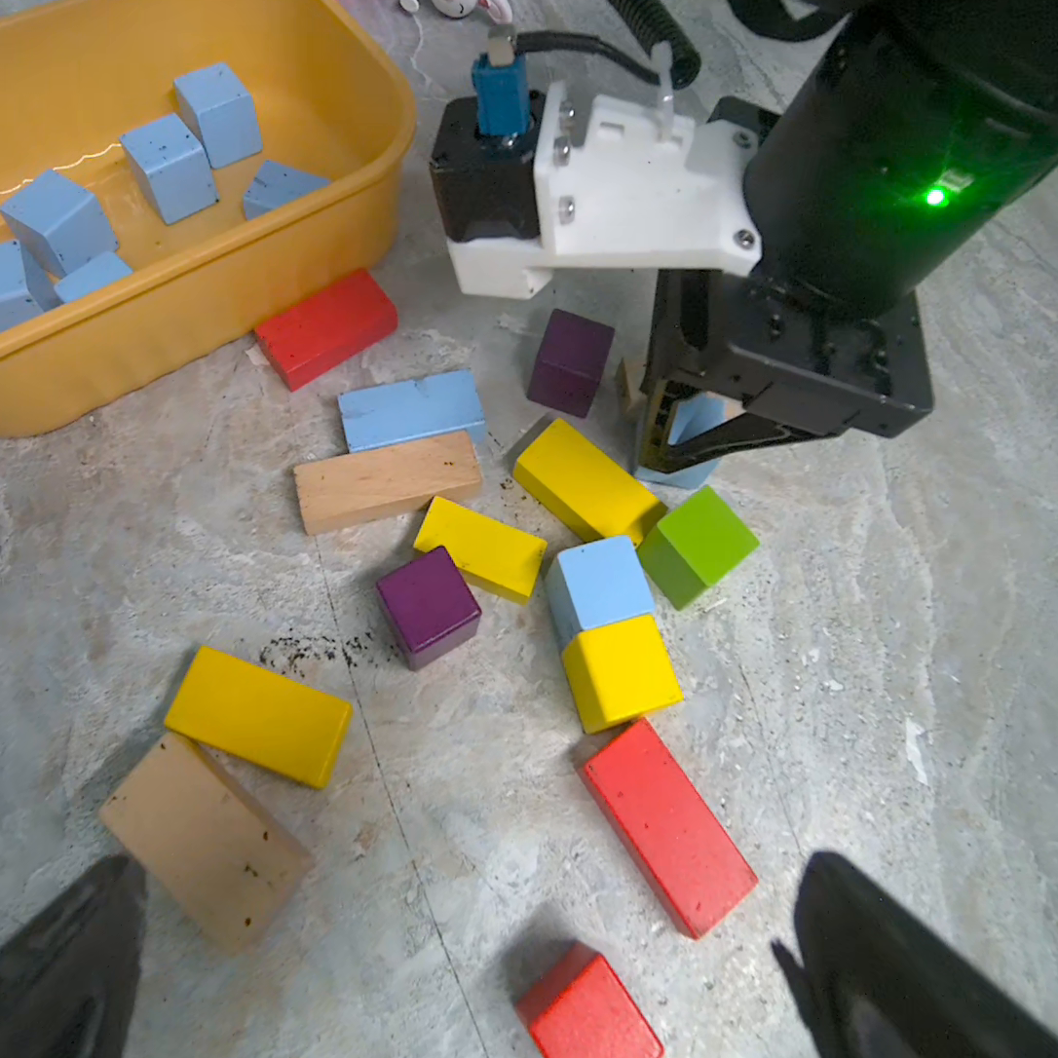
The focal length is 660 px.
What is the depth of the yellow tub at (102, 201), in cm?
29.4
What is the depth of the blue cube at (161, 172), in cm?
30.2
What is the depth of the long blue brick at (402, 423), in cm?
28.7
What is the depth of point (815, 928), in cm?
9.0
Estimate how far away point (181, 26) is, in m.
0.33
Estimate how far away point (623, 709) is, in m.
0.22
